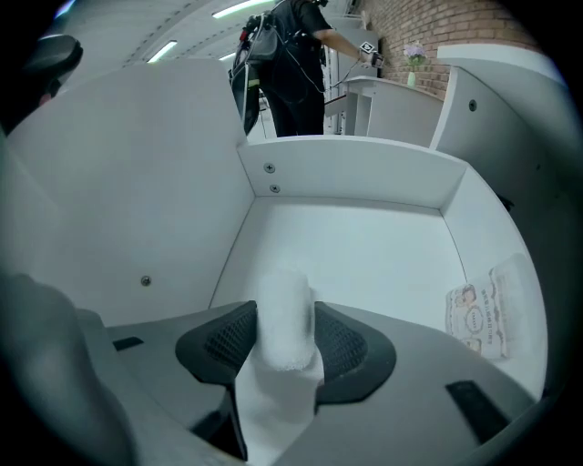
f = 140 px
(1) What is the distance between the camera and the spot at pixel (357, 215)? Round it. Reply in plain English.
Solution: The spot at pixel (357, 215) sits about 16 cm away.
(2) which is deeper the drawer floor seen at (356, 251) or the small white textured roll seen at (286, 306)
Reply in plain English.
Solution: The farther one is the drawer floor.
(3) The small white textured roll seen at (286, 306) from the drawer floor seen at (356, 251), distance? Round it. Reply in plain English.
Solution: 9 cm or so.
(4) From where this photo was taken, how far away is the spot at pixel (245, 319)? Round it. Reply in plain English.
Solution: Approximately 9 cm.
(5) Identify whichever of the spot at pixel (226, 334) and the spot at pixel (395, 169) lies farther from the camera. Reply in plain English.
Solution: Looks like the spot at pixel (395, 169).
(6) Compute the depth of the spot at pixel (286, 303) in camera coordinates. Round it. Reply in plain English.
Solution: Depth: 10 cm.
(7) how far away is the spot at pixel (362, 219) from the camera in this shot
Round it. Reply in plain English.
Solution: Roughly 15 cm from the viewpoint.
(8) Q: distance between the spot at pixel (395, 169) and the spot at pixel (245, 319)? Round it. Reply in plain English.
Solution: 21 cm
